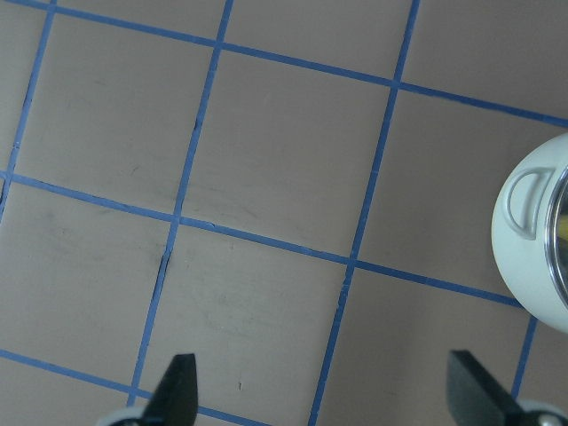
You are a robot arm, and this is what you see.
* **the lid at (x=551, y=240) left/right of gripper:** right
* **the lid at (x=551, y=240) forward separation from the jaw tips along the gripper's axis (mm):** 236
